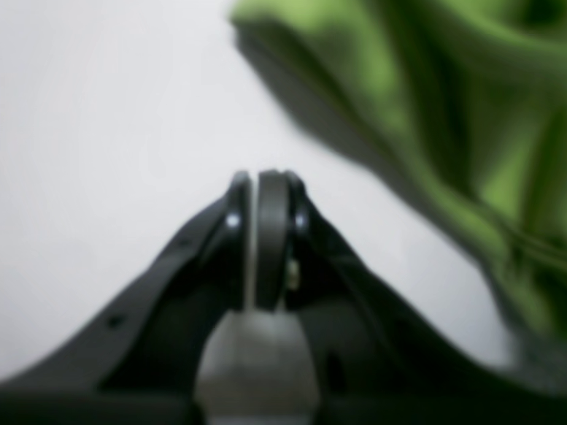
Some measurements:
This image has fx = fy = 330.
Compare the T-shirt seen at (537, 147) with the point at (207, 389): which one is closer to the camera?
The T-shirt seen at (537, 147)
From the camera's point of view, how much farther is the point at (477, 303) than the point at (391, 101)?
~0.037 m
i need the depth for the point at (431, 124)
~0.117 m
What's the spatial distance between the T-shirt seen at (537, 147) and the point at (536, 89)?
~0.023 m
